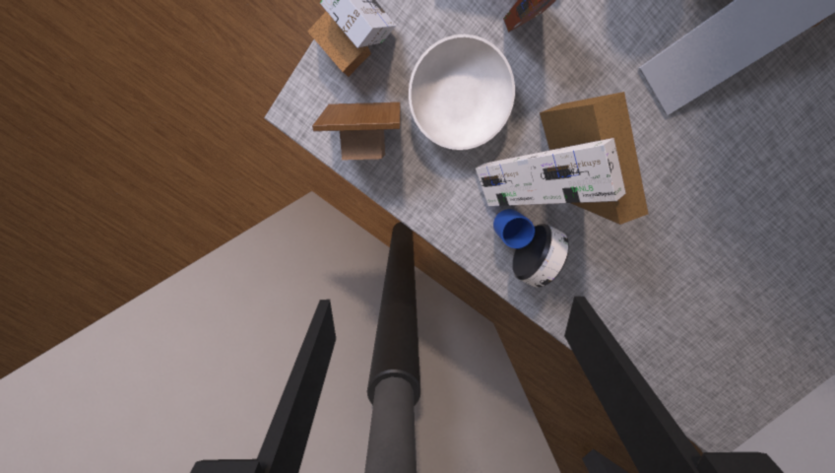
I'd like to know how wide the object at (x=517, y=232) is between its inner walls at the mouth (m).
0.041 metres.
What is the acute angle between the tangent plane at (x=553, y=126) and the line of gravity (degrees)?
0°.
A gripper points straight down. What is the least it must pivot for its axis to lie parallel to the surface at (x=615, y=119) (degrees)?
90°.
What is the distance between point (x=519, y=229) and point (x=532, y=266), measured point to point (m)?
0.078 metres.
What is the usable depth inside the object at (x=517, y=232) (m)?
0.042 metres.
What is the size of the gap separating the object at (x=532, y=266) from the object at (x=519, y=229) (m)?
0.005 metres.
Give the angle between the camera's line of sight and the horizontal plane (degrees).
73°.
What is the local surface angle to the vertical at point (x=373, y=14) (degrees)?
25°.
